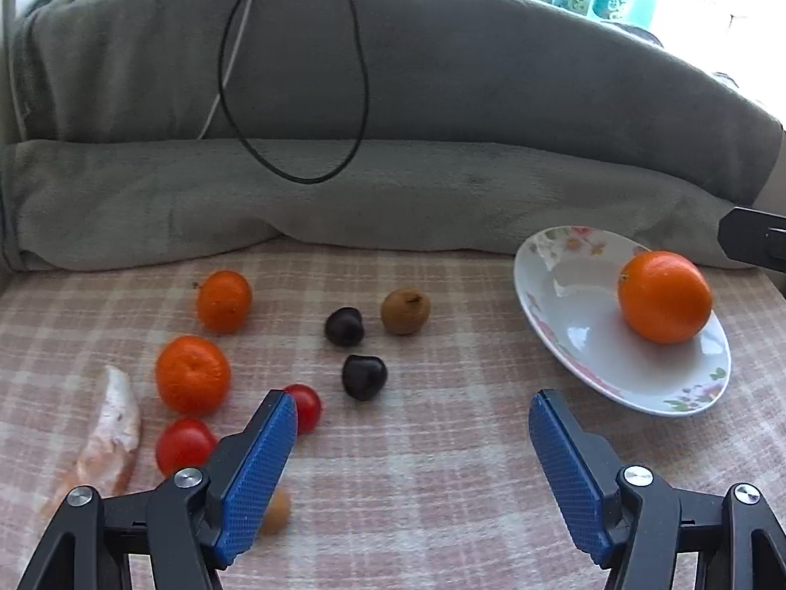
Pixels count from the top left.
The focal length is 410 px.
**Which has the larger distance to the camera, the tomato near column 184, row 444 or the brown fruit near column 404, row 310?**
The brown fruit

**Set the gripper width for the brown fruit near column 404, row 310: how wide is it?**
2.9 centimetres

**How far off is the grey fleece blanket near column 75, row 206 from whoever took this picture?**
22.2 centimetres

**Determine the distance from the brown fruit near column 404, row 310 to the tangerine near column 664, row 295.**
17.4 centimetres

